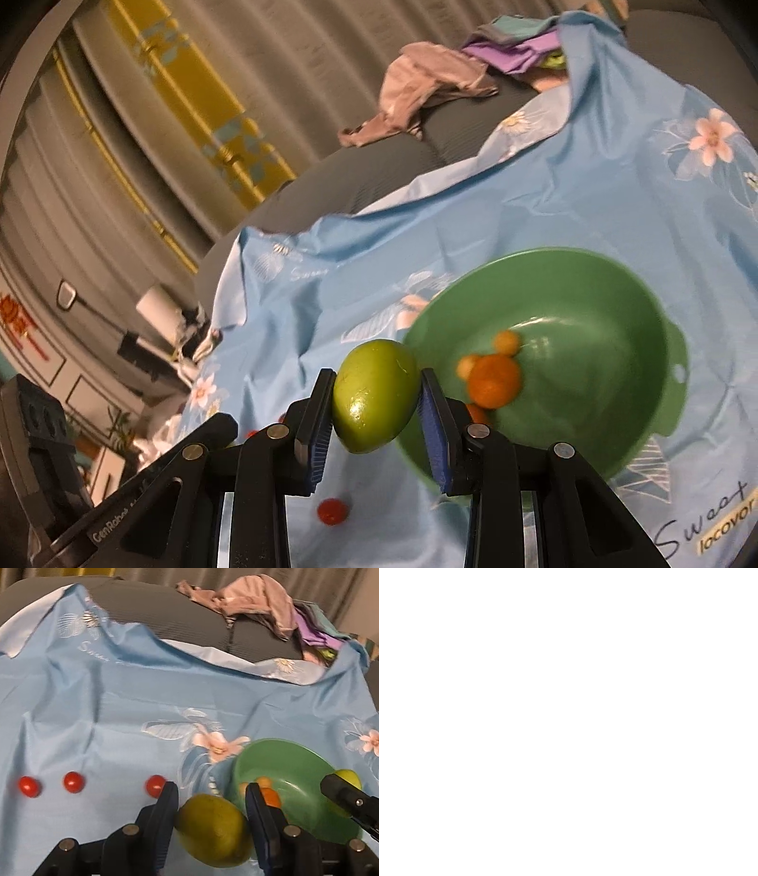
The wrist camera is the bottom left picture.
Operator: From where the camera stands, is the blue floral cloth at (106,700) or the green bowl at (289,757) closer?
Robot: the green bowl
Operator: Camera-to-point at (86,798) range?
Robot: roughly 9.7 inches
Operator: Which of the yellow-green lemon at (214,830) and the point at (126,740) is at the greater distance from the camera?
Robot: the point at (126,740)
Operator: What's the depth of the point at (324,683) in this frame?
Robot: roughly 24.3 inches
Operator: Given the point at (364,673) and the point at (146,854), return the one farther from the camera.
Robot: the point at (364,673)
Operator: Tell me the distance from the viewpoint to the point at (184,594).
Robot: roughly 23.2 inches
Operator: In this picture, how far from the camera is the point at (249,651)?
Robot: roughly 24.4 inches
